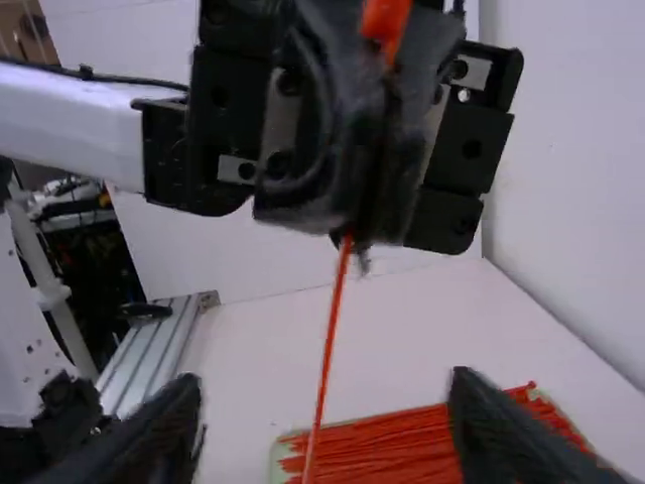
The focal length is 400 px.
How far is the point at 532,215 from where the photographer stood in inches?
29.16

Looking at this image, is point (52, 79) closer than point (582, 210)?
Yes

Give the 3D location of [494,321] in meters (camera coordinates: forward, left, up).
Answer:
(0.694, -0.300, -0.131)

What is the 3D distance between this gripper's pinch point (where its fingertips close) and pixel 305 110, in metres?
0.070

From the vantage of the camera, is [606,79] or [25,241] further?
[25,241]

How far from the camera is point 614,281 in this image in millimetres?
567

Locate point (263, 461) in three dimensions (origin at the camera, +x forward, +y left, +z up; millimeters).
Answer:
(501, 77, -274)

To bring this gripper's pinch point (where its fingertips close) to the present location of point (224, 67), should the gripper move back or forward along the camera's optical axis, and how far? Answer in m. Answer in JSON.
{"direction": "forward", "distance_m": 0.032}

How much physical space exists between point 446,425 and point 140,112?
489mm

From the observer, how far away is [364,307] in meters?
0.799

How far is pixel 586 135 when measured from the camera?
57.7 centimetres

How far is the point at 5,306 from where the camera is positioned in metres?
0.327

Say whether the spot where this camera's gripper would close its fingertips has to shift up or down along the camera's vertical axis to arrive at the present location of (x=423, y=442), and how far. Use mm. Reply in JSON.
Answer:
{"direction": "down", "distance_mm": 206}

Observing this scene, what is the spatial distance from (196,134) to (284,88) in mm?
47

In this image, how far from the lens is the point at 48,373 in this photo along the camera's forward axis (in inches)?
14.52

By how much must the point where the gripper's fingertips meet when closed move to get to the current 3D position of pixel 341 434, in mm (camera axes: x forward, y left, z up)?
(419, -22, -210)

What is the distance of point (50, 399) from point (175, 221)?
49.7 cm

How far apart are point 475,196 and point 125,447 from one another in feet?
0.416

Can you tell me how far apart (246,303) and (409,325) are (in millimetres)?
369

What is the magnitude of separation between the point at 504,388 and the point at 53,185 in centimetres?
195.7

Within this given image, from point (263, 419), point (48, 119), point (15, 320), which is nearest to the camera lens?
point (48, 119)

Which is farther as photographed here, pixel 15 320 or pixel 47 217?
pixel 47 217

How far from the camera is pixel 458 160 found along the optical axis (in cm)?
13.8

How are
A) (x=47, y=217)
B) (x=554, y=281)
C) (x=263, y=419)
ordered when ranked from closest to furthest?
(x=263, y=419) < (x=554, y=281) < (x=47, y=217)

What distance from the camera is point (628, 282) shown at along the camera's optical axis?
21.37 inches

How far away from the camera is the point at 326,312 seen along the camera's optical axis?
31.66 inches

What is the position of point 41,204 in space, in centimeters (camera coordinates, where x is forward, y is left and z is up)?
(165.9, 119.6, 18.0)
